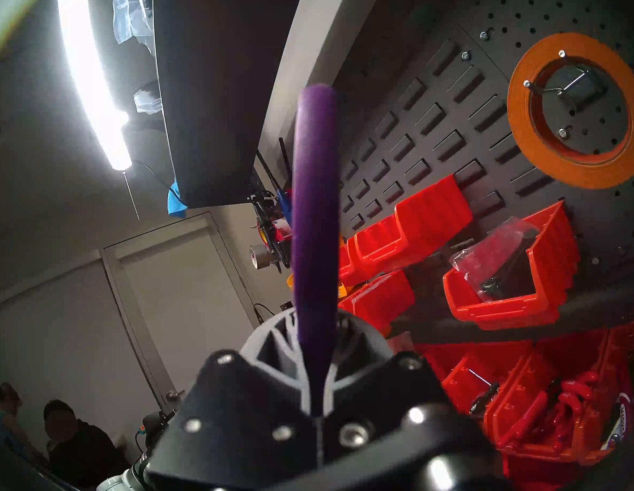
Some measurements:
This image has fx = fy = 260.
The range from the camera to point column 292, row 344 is 9.0 centimeters.
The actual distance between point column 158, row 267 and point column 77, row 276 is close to 74.7 centimeters.
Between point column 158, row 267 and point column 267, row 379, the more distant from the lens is point column 158, row 267.
